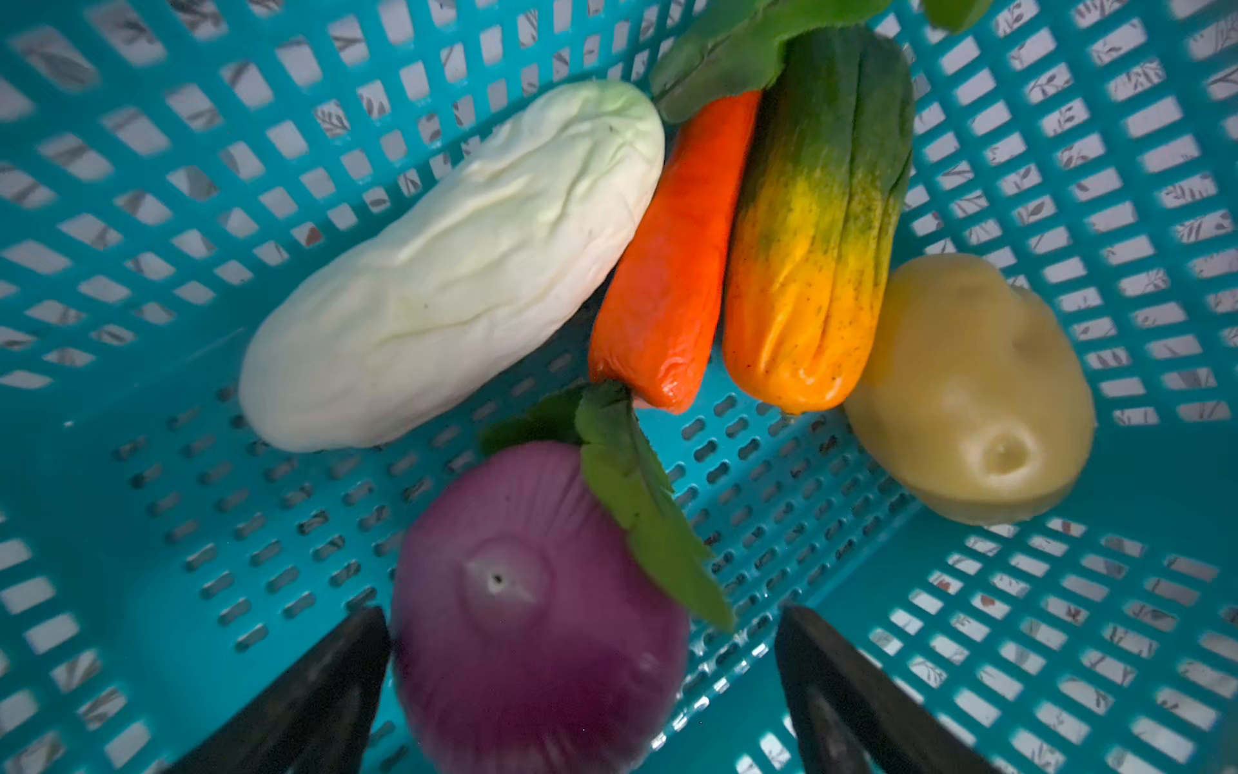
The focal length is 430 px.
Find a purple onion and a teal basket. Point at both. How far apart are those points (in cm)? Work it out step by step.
Purple onion: at (539, 635), depth ≈ 8.2 cm
Teal basket: at (221, 138), depth ≈ 9.0 cm
Offset across the image ≈ 11.4 cm
Depth offset = 9.0 - 8.2 = 0.8 cm
Distance = √(offset across the image² + depth offset²) = √(11.4² + 0.8²) = 11.4 cm
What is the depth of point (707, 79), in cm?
12.7
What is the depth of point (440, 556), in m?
0.089
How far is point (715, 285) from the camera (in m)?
0.129
